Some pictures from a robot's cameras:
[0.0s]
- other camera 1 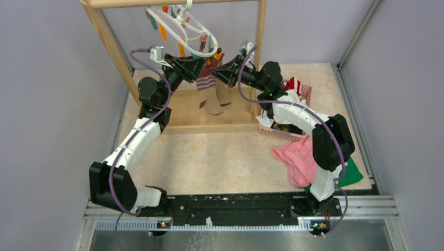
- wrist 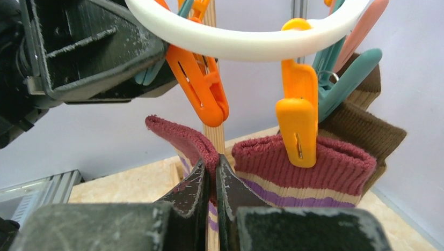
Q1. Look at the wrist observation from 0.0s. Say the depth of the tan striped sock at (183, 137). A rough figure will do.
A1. about 14 centimetres

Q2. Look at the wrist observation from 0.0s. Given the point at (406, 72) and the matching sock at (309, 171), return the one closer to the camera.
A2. the matching sock at (309, 171)

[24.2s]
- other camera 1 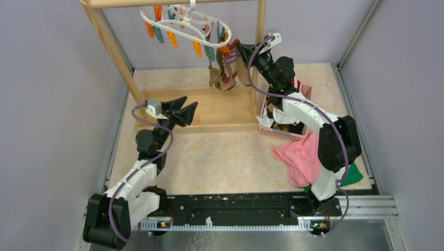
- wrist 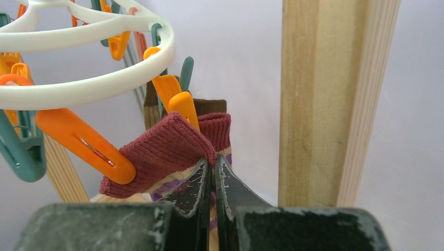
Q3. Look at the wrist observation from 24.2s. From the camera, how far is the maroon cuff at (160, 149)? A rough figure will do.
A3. about 13 centimetres

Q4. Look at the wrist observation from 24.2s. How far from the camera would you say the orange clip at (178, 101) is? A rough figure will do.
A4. about 14 centimetres

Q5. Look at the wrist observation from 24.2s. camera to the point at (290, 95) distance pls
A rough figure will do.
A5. about 5 centimetres

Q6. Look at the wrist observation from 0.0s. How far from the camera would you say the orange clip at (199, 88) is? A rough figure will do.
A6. about 12 centimetres

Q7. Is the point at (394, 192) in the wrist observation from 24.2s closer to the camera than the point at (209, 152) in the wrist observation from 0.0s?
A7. no

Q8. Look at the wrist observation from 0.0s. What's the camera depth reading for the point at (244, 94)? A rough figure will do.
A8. about 75 centimetres

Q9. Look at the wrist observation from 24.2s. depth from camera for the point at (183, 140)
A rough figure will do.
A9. about 13 centimetres

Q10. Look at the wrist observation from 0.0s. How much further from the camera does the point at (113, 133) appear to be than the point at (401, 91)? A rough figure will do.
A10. about 26 centimetres

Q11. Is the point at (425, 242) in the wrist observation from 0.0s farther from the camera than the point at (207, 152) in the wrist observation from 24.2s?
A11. yes

